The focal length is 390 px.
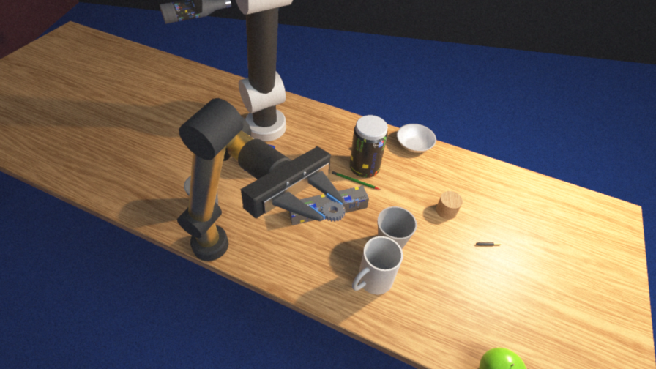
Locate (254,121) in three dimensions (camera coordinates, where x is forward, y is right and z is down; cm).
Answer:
(109.3, -20.9, -17.8)

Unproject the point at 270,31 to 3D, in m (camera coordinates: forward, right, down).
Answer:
(0.831, -0.124, -0.331)

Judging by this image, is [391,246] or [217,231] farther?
[217,231]

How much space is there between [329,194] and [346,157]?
52.2cm

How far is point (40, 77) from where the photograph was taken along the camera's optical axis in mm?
1246

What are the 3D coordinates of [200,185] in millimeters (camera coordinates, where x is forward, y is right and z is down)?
(634, -209, 2)

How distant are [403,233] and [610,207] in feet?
1.88

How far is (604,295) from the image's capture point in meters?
0.84

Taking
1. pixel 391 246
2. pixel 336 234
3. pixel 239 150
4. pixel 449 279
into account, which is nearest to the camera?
pixel 239 150

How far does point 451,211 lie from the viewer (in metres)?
0.93

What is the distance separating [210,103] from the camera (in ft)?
1.75

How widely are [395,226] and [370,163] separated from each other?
179mm

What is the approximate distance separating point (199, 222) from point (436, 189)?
600 millimetres

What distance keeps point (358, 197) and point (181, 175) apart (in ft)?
1.54

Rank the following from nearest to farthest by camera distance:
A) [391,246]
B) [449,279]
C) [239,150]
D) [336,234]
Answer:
[239,150], [391,246], [449,279], [336,234]

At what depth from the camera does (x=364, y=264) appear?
30.38 inches

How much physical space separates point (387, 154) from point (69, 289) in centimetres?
154.2

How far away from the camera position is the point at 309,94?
8.666 feet

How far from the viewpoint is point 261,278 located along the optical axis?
0.84 m

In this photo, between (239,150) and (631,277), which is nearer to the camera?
(239,150)

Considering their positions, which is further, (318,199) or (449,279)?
(318,199)

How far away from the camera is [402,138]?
1119mm

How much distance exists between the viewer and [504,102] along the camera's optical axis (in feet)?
8.75
